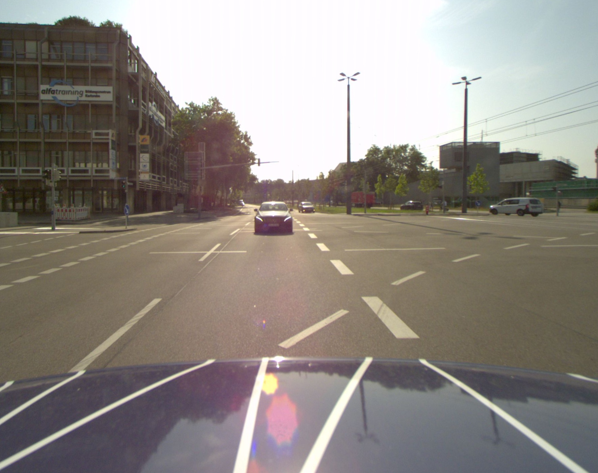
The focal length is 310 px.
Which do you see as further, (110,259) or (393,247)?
(393,247)

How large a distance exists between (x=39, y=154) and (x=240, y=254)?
114ft

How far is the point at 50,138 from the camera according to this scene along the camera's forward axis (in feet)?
96.9

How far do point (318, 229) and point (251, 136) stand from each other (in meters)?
42.8

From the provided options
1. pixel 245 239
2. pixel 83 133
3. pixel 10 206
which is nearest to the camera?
pixel 245 239

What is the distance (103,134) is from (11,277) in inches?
1210

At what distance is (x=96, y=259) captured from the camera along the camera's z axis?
27.8 feet

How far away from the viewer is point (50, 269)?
23.9 feet

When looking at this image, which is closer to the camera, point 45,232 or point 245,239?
point 245,239

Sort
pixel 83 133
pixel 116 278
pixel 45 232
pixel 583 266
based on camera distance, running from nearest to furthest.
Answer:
pixel 116 278 < pixel 583 266 < pixel 45 232 < pixel 83 133

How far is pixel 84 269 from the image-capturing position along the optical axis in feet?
24.0

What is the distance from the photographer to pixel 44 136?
1148 inches

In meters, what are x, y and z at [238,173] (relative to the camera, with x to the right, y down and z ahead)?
(-10.73, -10.91, 51.18)

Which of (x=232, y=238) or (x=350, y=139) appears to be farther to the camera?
(x=350, y=139)

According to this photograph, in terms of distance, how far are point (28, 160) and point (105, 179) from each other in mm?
8398

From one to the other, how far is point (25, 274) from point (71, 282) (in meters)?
1.79

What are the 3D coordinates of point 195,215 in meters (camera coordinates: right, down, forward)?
(-12.36, -2.49, 34.66)

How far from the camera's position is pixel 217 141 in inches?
1493

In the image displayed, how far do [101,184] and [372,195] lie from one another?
49.4m

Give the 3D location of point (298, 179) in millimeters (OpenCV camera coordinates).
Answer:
(-539, -12553, 66746)

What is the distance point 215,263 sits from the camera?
8.20 m

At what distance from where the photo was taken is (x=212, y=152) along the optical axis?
39516mm

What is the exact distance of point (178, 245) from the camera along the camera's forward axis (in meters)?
11.1
